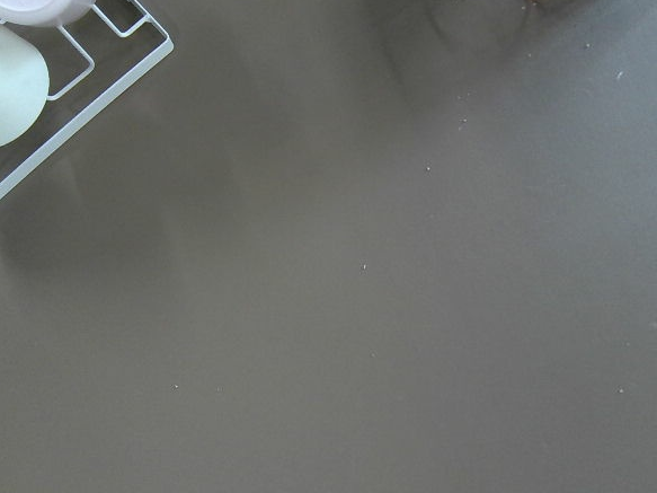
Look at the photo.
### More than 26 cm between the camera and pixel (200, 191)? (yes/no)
Yes.

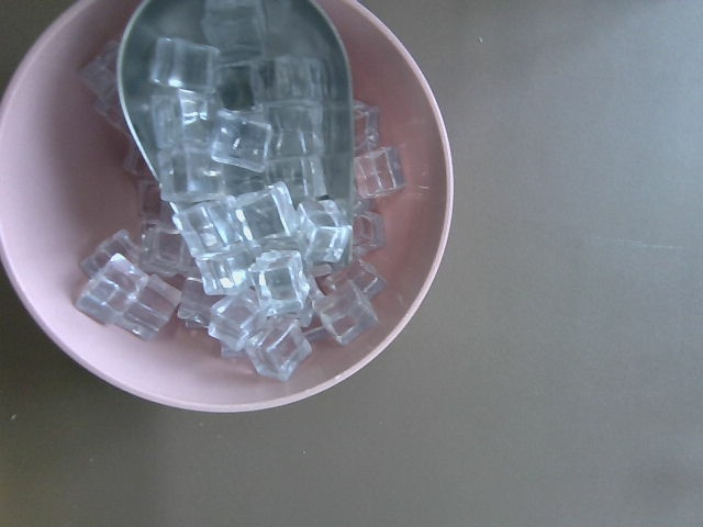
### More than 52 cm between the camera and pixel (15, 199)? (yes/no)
No.

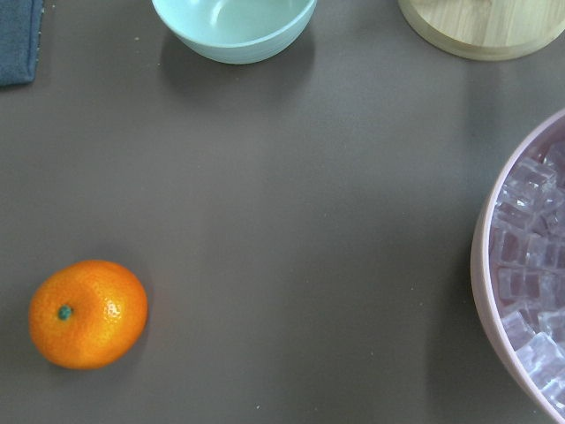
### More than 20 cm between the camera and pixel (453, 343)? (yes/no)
Yes.

